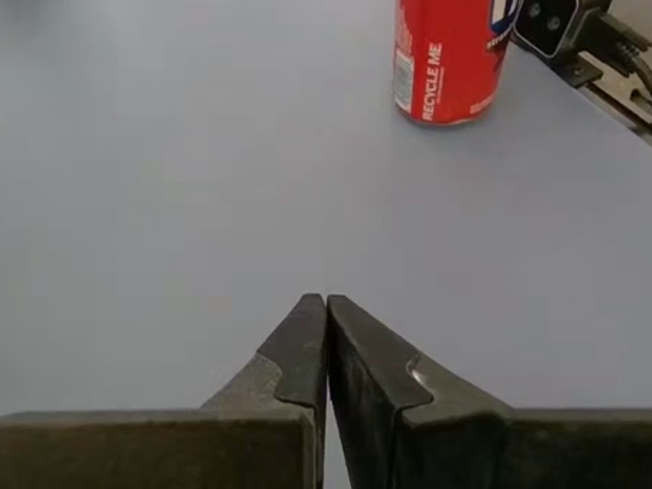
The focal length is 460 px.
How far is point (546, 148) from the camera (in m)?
0.277
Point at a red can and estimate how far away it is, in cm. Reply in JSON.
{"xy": [455, 10], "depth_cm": 23.2}
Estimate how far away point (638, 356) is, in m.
0.200
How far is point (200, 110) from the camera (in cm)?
34.8
